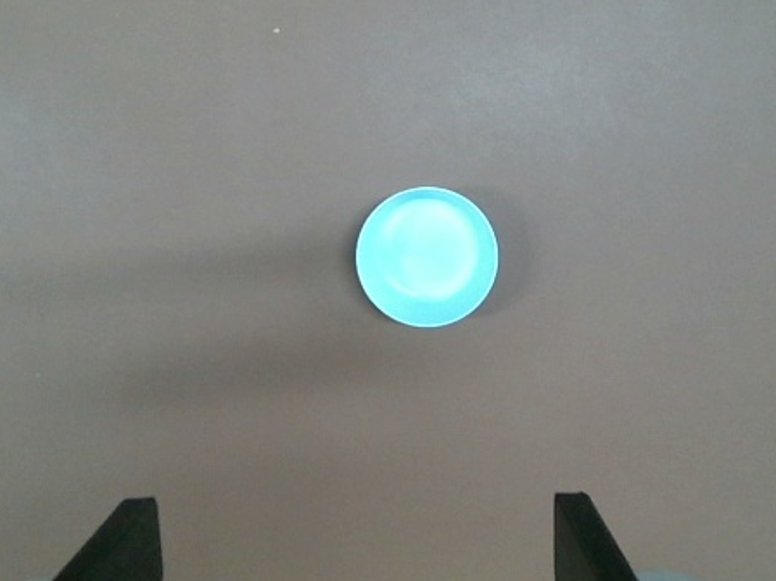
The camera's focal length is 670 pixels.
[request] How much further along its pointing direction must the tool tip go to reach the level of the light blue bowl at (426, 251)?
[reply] approximately 18 inches
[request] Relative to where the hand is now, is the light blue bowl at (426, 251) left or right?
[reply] right
